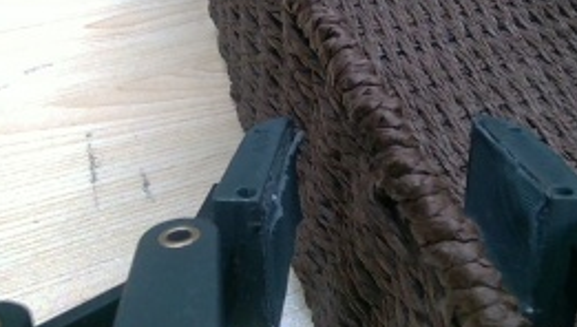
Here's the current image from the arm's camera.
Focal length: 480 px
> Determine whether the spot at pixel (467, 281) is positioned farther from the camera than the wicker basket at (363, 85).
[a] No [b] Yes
a
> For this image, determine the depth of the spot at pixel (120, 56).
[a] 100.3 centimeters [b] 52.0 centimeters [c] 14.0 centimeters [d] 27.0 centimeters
d
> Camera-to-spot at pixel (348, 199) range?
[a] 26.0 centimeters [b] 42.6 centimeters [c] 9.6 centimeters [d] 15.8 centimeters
c
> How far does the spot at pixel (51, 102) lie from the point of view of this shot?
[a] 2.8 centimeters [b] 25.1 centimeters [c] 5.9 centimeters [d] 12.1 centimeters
b
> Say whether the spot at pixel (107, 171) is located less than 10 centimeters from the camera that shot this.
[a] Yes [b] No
b
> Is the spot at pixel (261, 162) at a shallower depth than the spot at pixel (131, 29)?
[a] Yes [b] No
a
